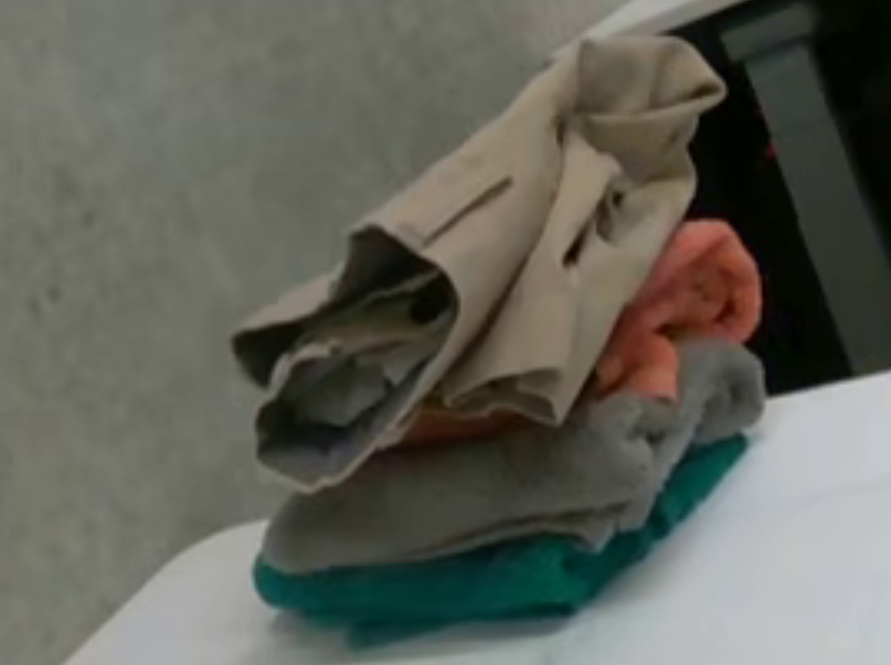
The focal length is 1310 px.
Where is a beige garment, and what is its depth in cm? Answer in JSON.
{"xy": [498, 272], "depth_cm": 53.6}
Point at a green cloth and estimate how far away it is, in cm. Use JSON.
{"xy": [551, 574], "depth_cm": 57.9}
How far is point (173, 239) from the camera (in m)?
1.035
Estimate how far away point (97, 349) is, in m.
0.938
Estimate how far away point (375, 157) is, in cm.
132.0
